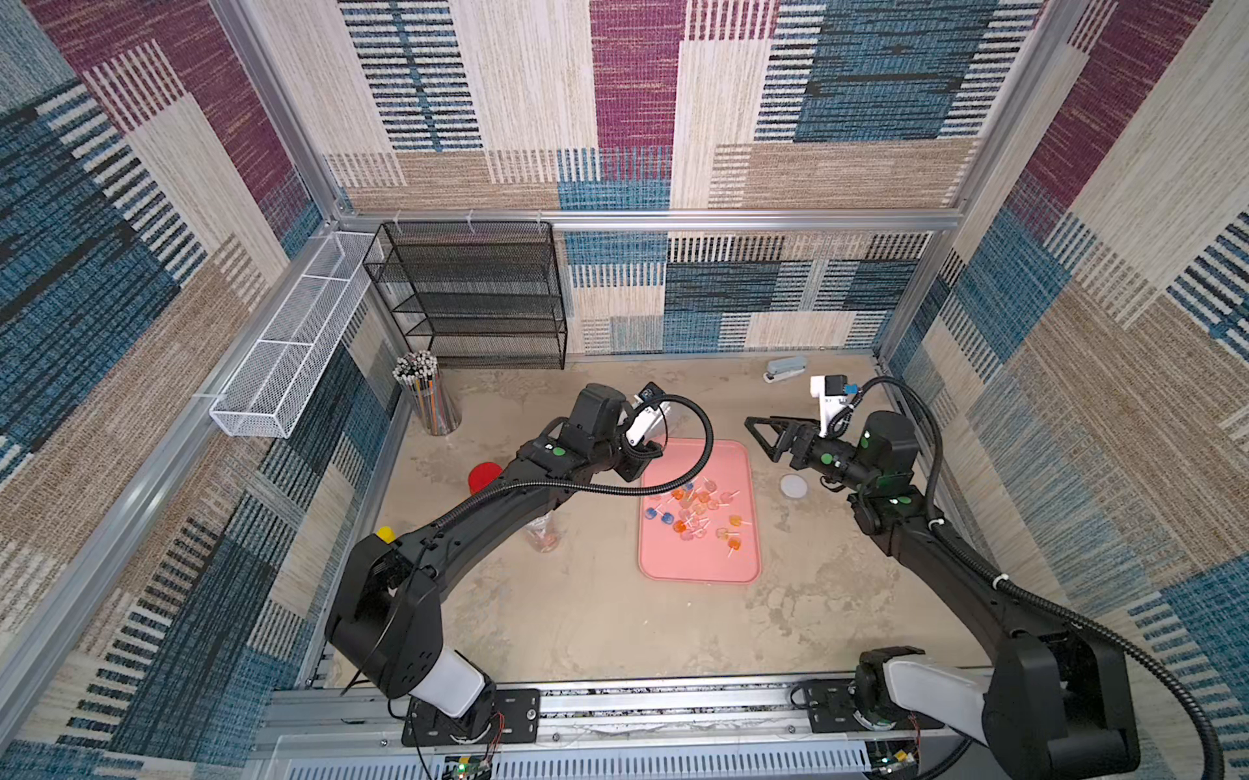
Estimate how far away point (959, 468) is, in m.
1.01
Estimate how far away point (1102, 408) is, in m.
0.69
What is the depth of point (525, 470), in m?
0.58
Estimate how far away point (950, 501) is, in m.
1.03
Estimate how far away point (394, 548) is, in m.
0.46
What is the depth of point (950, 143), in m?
0.88
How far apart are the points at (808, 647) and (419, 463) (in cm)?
82.6
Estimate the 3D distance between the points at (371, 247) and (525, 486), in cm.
61.7
